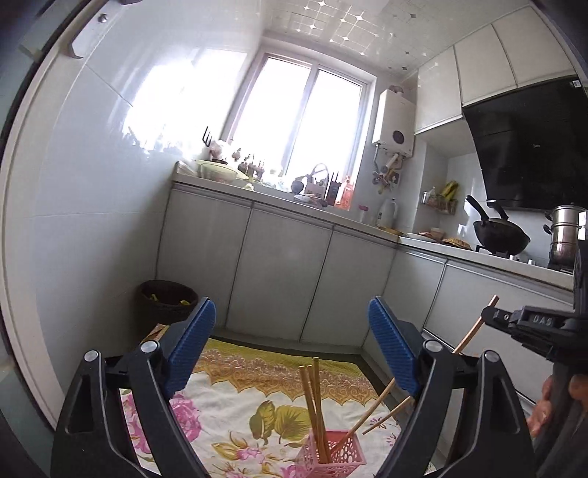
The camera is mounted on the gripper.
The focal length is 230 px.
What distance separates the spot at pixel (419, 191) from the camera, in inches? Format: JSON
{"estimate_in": 56.8}
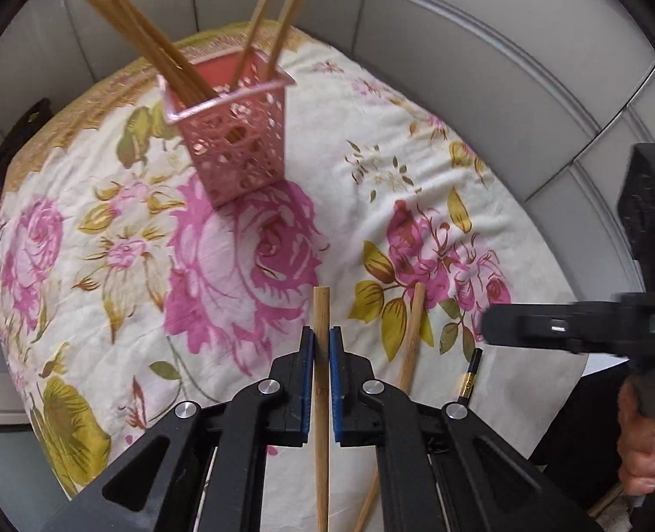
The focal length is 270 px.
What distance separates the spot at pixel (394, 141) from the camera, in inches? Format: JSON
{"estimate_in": 8.7}
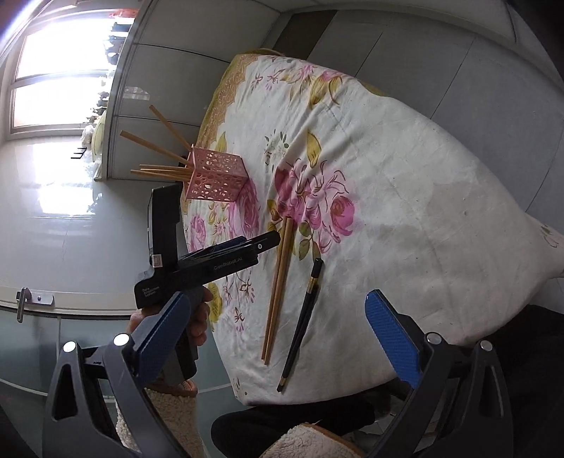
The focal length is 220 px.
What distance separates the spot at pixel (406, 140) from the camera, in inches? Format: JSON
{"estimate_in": 5.8}
